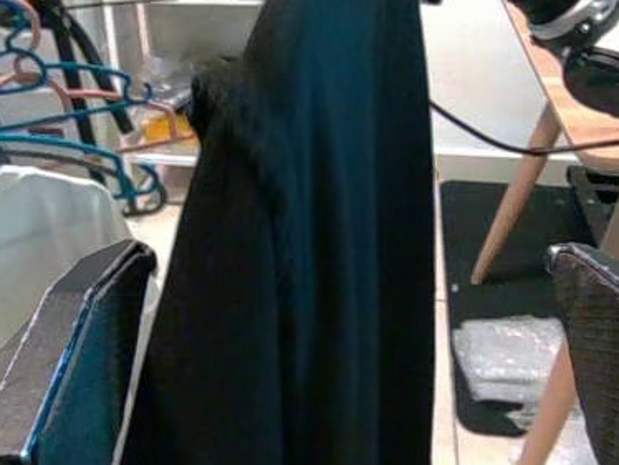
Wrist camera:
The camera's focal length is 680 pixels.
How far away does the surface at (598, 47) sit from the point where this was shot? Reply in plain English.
About 44.7 centimeters from the camera.

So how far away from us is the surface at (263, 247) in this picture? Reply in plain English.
Estimated at 9.2 centimeters.

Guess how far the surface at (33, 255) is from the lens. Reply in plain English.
55.0 centimeters.

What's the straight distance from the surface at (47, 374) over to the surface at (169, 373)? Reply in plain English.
About 1.9 centimeters apart.

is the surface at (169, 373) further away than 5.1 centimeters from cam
Yes

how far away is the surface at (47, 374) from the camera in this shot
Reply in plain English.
The surface at (47, 374) sits about 7.4 centimeters away.

